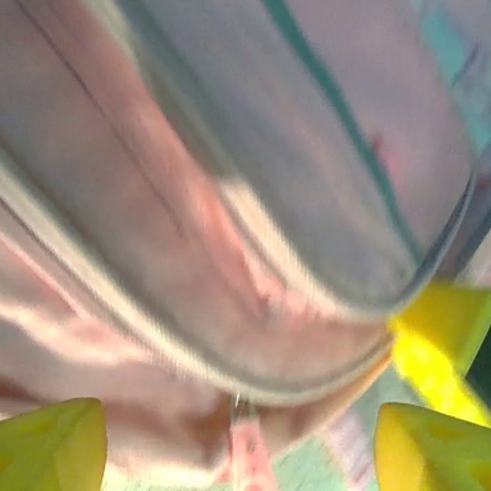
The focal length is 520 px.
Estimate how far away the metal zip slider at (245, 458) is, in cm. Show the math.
Real size ~ 1.3 cm
Opposite edges: (230, 460), (270, 457)
Apparent size = sqrt((270 - 230)**2 + (460 - 457)**2) = 40 px
Depth = focal length * real size / apparent size = 520 * 1.3 / 40 = 16.9 cm
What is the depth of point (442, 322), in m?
0.179
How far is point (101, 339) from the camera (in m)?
0.146
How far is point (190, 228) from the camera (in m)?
0.147
